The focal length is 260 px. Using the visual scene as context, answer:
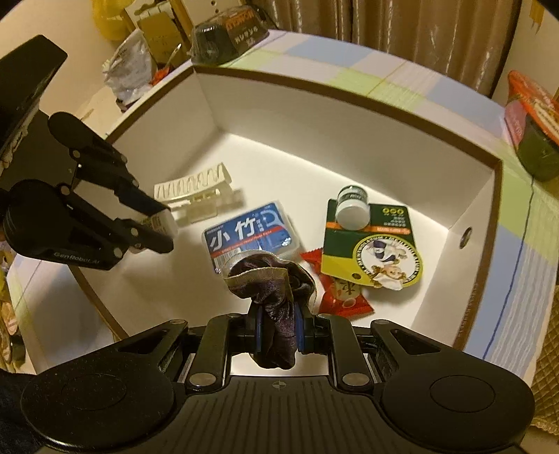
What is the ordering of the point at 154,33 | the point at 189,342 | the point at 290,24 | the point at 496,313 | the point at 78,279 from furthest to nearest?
1. the point at 290,24
2. the point at 154,33
3. the point at 496,313
4. the point at 78,279
5. the point at 189,342

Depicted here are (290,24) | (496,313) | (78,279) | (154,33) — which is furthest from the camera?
(290,24)

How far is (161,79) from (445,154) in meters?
1.153

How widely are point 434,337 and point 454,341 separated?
3.3 centimetres

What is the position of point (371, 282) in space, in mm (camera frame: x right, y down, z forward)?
(73, 31, 194)

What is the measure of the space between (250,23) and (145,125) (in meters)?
0.407

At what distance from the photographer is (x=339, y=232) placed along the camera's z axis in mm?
241

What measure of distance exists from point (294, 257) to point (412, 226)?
129mm

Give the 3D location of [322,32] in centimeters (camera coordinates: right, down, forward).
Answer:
(26.6, -124.1, 116.1)

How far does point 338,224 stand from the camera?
250 millimetres

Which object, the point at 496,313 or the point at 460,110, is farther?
the point at 460,110

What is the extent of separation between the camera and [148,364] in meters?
0.059

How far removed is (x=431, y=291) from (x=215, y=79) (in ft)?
1.052

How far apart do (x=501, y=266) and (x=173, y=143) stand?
1.380 feet

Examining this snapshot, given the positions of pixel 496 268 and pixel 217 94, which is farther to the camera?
pixel 217 94

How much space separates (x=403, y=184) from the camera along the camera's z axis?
0.771 feet

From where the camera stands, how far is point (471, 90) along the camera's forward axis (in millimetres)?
326

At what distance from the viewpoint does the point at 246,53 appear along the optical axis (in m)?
0.452

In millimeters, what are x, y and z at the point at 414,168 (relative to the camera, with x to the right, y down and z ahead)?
(125, -67, 209)

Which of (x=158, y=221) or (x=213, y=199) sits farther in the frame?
(x=213, y=199)

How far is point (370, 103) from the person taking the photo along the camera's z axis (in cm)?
18.0

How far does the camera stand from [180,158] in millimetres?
321

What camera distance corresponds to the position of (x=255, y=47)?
0.461 m
